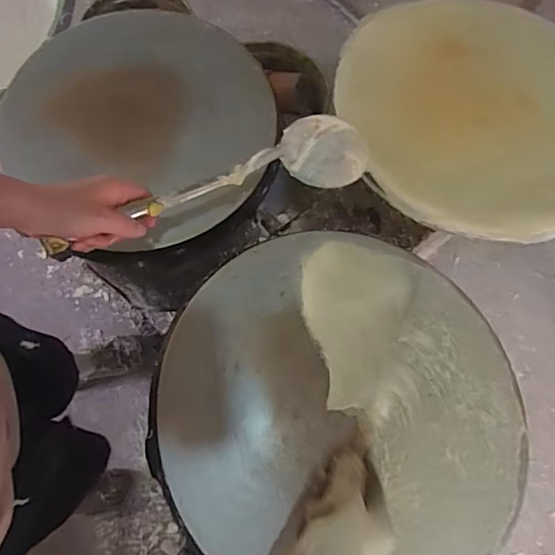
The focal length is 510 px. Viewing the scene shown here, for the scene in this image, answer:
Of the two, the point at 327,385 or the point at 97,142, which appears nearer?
the point at 327,385

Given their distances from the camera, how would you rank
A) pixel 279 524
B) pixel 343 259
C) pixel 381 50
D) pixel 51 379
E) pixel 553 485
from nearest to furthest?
pixel 279 524
pixel 343 259
pixel 381 50
pixel 51 379
pixel 553 485

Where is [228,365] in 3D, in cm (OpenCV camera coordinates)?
(-6.2, 9.2, 60.4)

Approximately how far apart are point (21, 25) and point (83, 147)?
42.5 cm

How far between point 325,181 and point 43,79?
43.8 centimetres

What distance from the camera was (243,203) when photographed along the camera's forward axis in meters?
0.66

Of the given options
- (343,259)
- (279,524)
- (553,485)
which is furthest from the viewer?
(553,485)

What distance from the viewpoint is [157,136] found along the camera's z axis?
69.5 cm

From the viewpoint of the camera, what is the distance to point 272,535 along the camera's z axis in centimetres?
56.3

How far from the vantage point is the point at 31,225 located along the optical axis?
16.51 inches

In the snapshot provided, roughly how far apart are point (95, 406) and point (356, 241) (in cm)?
98.1

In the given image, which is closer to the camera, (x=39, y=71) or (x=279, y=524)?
(x=279, y=524)

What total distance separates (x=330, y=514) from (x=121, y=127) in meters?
0.53

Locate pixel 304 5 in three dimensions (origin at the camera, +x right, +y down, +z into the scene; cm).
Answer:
(9.5, -100.2, 171.7)

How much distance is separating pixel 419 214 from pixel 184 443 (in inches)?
15.46

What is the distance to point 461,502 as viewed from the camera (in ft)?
1.96

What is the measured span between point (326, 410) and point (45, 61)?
0.61 meters

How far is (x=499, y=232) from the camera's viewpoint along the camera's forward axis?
666mm

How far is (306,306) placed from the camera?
0.61 metres

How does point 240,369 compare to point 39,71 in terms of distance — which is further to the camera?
point 39,71

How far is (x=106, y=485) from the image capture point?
1254 millimetres

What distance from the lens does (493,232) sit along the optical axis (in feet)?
2.18

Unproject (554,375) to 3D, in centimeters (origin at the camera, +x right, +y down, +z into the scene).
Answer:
(69.8, 22.5, 147.3)
